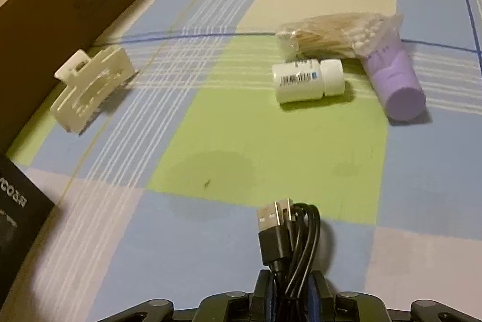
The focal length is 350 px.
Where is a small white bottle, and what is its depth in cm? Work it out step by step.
Pixel: (305, 80)
Edge pixels: (274, 85), (343, 75)
Apparent size = √((343 - 274)² + (85 - 75)²) = 70 px
Physical size ≈ 4.7 cm
Distance = focal length · physical size / apparent size = 350 · 4.7 / 70 = 23.5 cm
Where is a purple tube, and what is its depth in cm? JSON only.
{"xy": [388, 65], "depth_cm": 21.5}
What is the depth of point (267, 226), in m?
0.154
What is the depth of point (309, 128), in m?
0.229
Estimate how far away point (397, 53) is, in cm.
22.2
